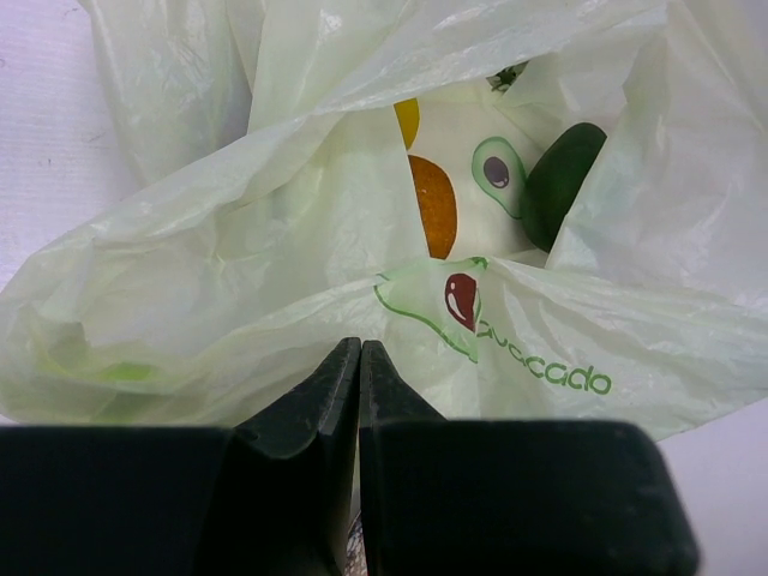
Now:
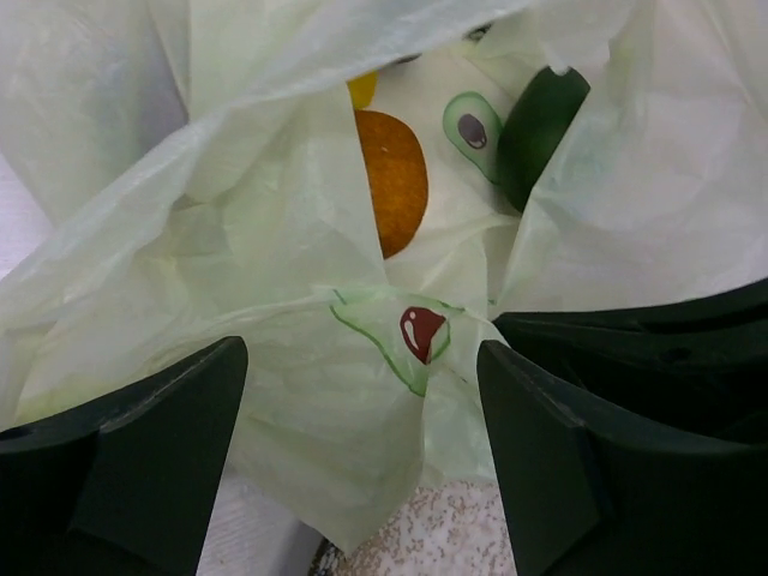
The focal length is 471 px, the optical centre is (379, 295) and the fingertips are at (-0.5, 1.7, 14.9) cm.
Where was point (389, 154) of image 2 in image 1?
[427, 195]
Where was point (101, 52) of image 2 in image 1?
[198, 73]
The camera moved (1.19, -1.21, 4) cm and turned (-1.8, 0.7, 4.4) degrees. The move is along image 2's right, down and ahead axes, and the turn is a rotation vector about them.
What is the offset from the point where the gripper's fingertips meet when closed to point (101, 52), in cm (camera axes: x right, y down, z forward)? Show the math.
In image 1: (198, 73)
Lens distortion: small
With the camera's turn undone = (198, 73) rotated by (1.8, -0.7, -4.4) degrees = (171, 69)
Disparity in x = 171 - 101 = 70 px
Pixels from centre = 171 - 379 = -208 px
Depth = (focal length · move right - pixels from centre · move ahead) / disparity = (471 · 1.19 - (-208) · 4) / 70 = (560.49 - (-832)) / 70 = 1392.49 / 70 = 19.9 cm
Right of the camera ≈ -11.9 cm
Down from the camera ≈ -10.5 cm
From the fingertips = (right, down, depth) - fingertips = (-11.9, -10.5, 19.9) - (-0.5, 1.7, 14.9) = (-11.4, -12.2, 5.0) cm
Between the fingers? no
